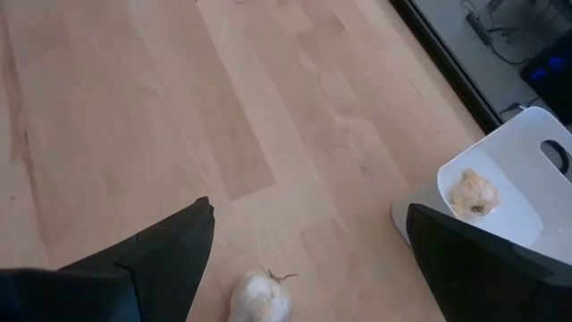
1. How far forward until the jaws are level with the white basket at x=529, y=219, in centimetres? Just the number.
20
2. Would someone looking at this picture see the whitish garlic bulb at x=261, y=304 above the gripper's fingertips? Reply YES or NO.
NO
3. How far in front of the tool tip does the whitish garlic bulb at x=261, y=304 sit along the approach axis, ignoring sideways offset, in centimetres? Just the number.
6
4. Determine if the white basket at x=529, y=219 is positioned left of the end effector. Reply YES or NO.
NO
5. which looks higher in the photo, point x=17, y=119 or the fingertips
point x=17, y=119
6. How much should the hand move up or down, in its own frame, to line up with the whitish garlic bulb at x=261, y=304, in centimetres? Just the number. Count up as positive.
-11
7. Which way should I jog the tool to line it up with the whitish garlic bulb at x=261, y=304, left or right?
left
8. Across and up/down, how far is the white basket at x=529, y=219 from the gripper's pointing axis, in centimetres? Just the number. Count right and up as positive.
[27, -12]
